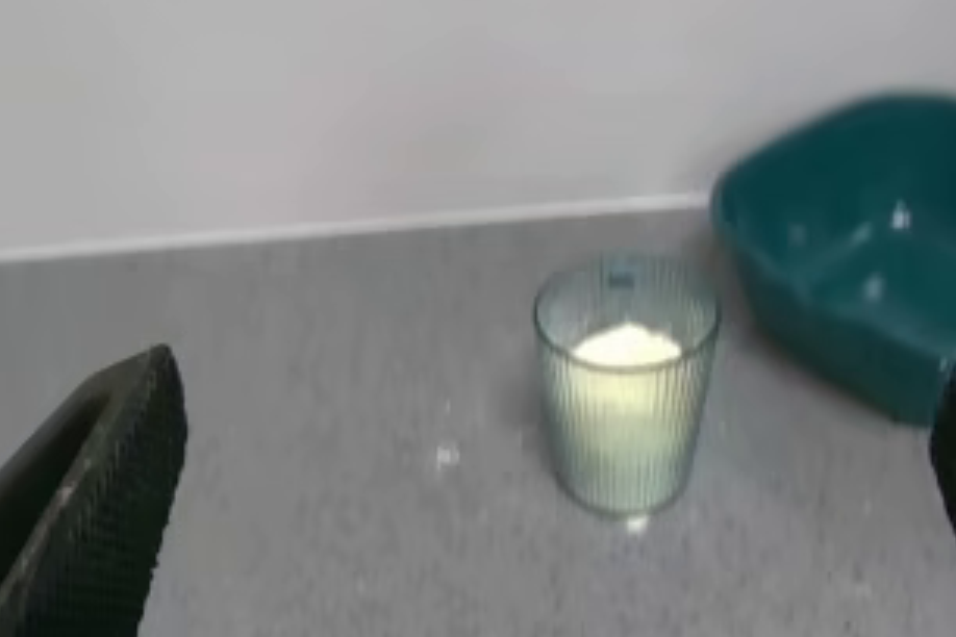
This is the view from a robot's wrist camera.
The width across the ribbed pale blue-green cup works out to 0.073 m.
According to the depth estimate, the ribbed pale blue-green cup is 0.458 m from the camera.
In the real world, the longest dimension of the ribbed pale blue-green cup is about 0.128 m.
